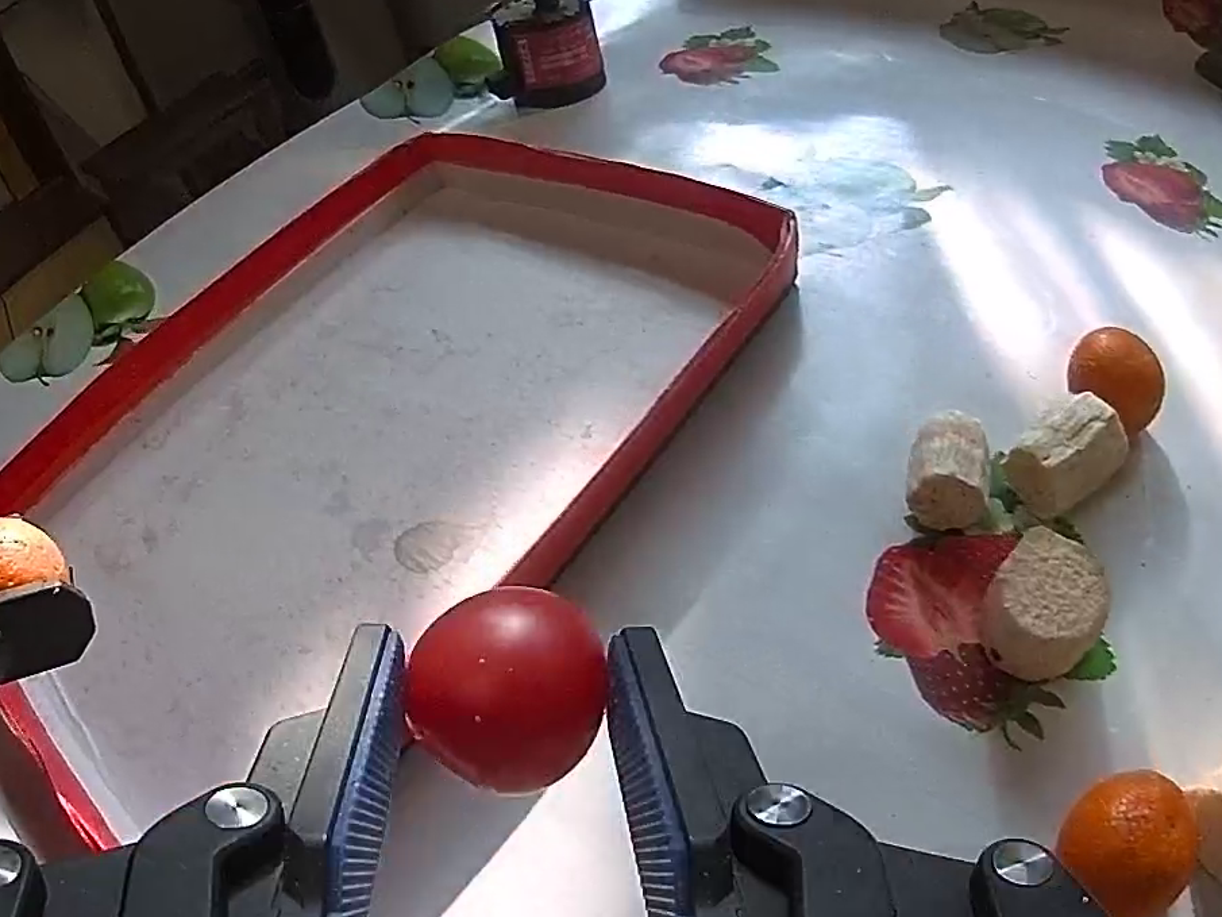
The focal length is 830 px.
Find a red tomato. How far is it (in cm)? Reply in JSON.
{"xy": [504, 697], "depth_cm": 11.2}
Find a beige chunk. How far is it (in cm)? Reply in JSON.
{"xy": [1044, 612], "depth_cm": 16.2}
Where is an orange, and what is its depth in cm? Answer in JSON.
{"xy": [1111, 362], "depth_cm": 20.0}
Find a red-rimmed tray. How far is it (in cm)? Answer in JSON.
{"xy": [481, 326], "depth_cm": 32.2}
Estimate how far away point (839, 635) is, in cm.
20.2
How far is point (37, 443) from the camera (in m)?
0.301
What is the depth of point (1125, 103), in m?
0.336
